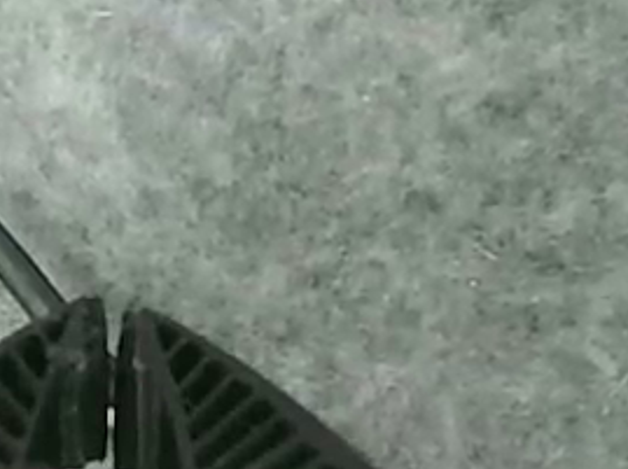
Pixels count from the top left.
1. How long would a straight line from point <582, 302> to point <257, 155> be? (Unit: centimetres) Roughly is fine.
Around 5cm.
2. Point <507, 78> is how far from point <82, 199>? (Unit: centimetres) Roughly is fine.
Around 6cm.
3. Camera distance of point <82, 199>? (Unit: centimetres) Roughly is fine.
Around 15cm.
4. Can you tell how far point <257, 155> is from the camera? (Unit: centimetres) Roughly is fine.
Around 15cm.
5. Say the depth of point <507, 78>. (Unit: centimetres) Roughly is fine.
Around 16cm.
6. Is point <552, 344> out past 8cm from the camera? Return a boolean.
True
